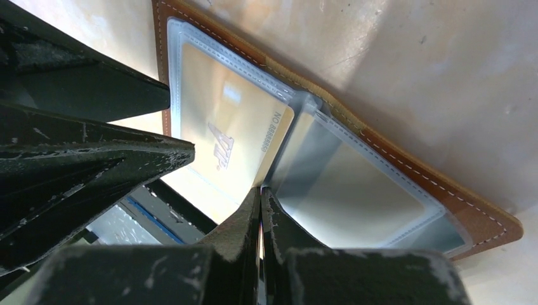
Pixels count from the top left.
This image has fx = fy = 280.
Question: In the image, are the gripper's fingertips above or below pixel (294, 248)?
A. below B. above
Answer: B

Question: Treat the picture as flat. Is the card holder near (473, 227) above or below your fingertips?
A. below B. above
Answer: A

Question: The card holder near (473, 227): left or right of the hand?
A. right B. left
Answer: A

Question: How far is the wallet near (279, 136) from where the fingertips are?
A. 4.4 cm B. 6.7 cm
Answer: A

